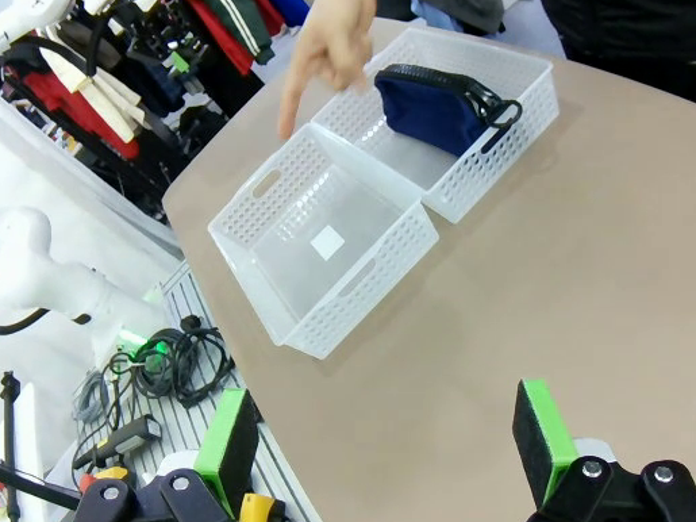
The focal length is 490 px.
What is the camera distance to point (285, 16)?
6.343 ft

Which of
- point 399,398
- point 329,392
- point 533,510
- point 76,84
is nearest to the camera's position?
point 533,510

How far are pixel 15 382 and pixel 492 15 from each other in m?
2.35

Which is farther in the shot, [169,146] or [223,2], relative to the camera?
[169,146]

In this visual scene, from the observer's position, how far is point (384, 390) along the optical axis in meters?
0.48

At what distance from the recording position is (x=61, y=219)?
5.711 ft

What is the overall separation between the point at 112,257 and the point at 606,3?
198.3cm

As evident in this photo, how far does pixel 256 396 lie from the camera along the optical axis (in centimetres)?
57.6

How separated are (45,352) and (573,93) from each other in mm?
2007

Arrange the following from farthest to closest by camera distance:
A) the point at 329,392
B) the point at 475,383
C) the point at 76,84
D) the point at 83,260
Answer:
the point at 83,260
the point at 76,84
the point at 329,392
the point at 475,383

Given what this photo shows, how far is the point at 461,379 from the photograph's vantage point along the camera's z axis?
1.447 ft

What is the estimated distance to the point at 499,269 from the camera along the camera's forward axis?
18.85 inches

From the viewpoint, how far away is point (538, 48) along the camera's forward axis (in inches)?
77.09

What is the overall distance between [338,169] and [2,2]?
394.9 cm

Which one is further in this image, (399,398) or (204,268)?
(204,268)

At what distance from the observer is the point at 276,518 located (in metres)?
0.59

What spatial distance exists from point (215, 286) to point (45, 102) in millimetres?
1668

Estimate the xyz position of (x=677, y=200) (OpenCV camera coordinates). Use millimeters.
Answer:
(317, -58, 396)

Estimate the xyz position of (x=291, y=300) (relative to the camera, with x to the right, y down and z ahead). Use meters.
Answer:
(-0.073, 0.051, 0.627)

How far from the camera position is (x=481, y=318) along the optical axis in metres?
0.46

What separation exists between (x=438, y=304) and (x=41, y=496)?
66.7cm

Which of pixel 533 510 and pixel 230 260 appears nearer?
pixel 533 510

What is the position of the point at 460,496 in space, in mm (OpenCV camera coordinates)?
(94, 203, 381)
